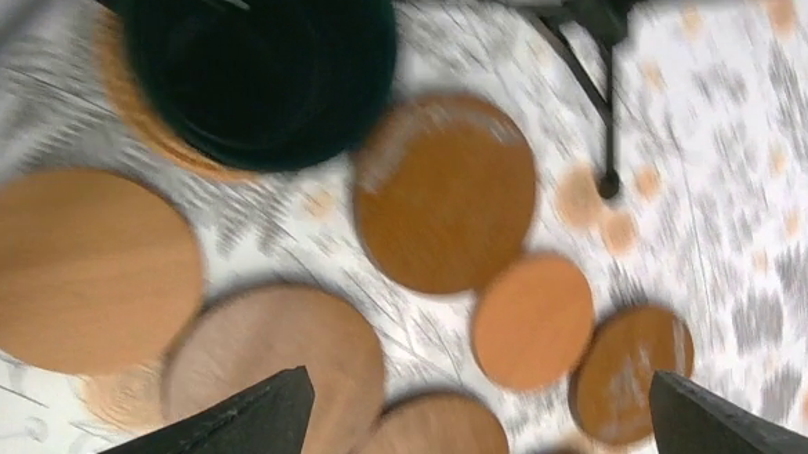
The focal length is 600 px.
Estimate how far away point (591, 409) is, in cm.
41.0
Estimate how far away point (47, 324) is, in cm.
24.9
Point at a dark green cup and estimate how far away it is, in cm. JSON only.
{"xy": [261, 47], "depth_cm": 26.4}
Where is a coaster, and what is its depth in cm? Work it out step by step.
Pixel: (79, 261)
Edges: (78, 170), (78, 373)
Apparent size = 373 − 170 = 203 px
Physical size ≈ 8.8 cm
Distance from the camera = focal length × physical size / apparent size = 600 × 8.8 / 203 = 26.0 cm
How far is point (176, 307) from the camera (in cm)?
27.0
